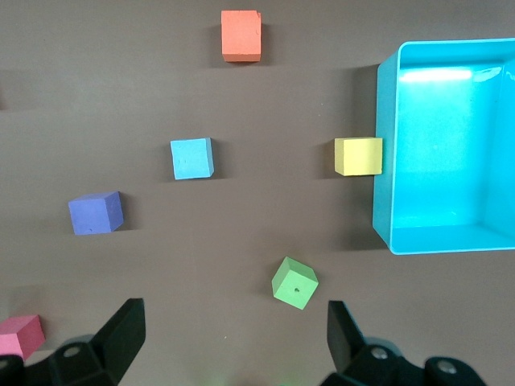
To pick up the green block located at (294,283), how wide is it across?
7.9 centimeters.
